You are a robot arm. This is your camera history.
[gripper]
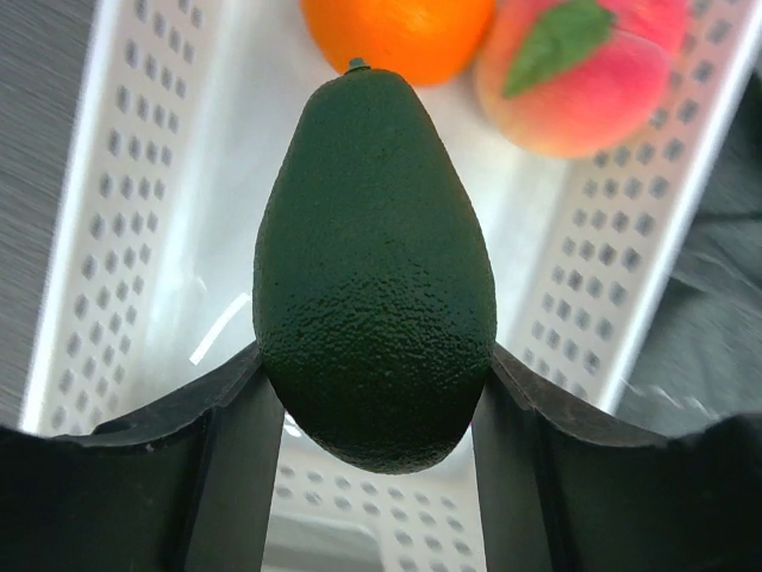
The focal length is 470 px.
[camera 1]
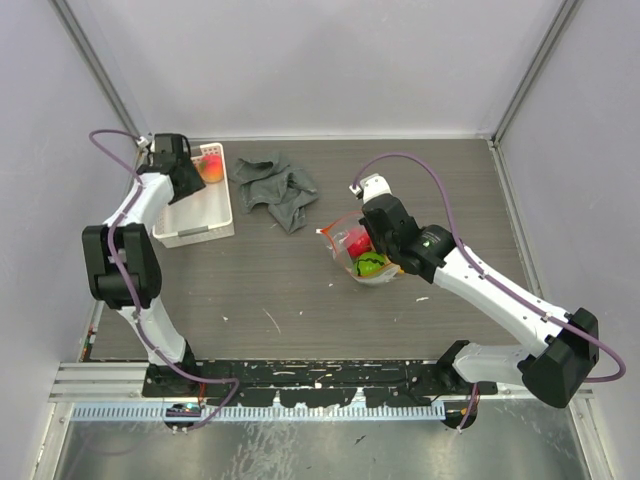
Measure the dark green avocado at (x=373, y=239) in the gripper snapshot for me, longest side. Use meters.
~0.098 m
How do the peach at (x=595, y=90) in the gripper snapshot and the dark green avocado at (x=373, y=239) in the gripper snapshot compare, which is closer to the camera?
the dark green avocado
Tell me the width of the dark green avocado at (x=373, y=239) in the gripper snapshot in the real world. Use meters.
~0.055 m
